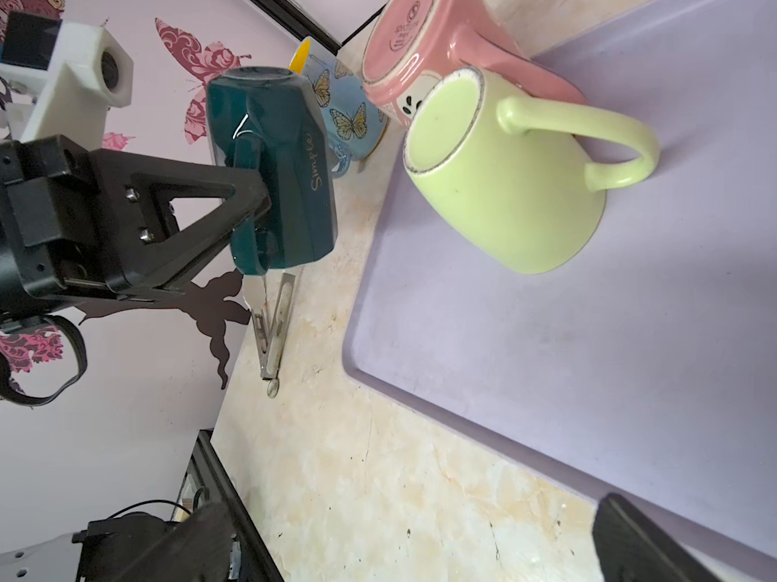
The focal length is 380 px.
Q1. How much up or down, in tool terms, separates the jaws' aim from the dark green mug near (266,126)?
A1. 8 cm up

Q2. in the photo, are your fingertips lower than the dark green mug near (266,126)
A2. yes

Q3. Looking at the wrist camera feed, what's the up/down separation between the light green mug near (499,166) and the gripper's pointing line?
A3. 6 cm up

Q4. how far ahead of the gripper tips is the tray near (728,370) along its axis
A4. approx. 7 cm

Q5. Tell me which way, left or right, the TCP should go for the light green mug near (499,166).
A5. right

